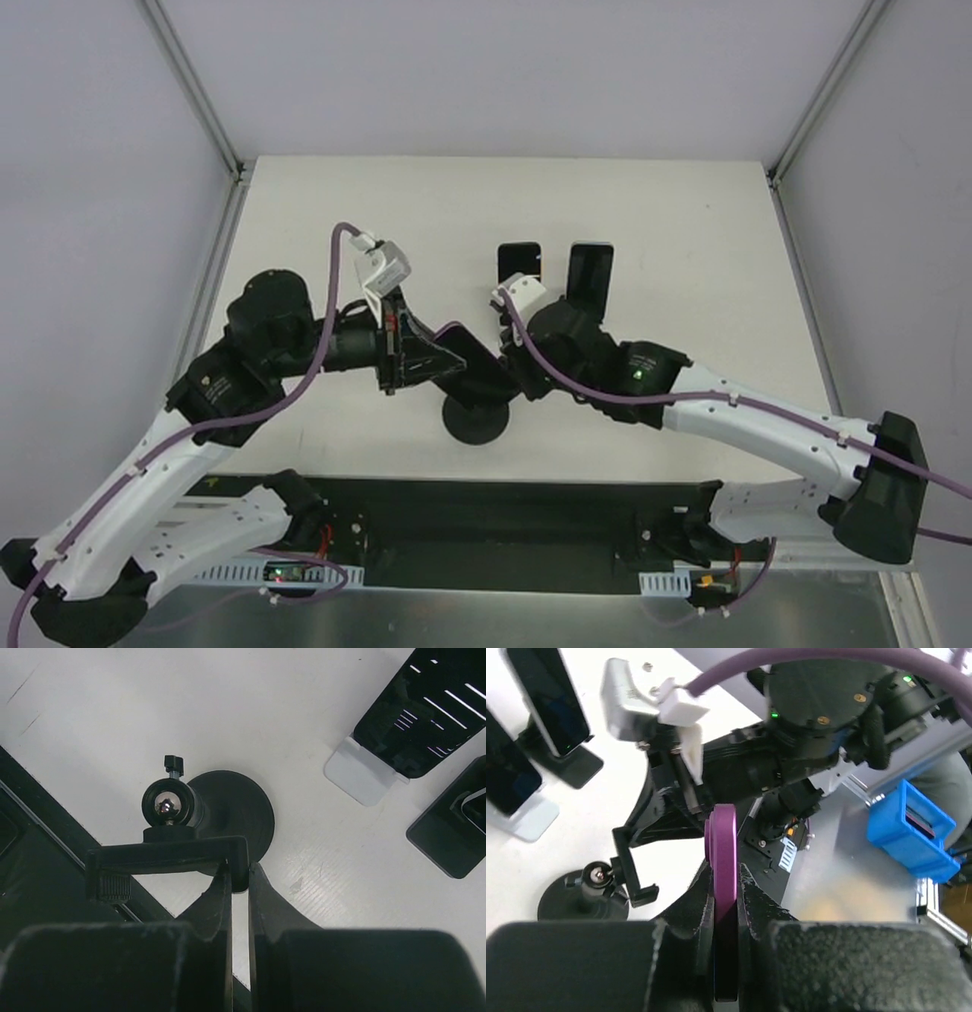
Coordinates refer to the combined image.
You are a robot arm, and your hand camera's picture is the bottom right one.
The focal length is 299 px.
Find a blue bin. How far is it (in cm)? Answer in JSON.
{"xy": [915, 831], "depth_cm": 68.8}
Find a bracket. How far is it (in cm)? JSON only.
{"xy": [631, 868], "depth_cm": 27.0}
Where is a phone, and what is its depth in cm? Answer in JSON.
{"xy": [723, 868], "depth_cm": 9.9}
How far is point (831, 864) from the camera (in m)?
0.675
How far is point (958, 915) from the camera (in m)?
2.359
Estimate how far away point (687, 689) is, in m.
0.149
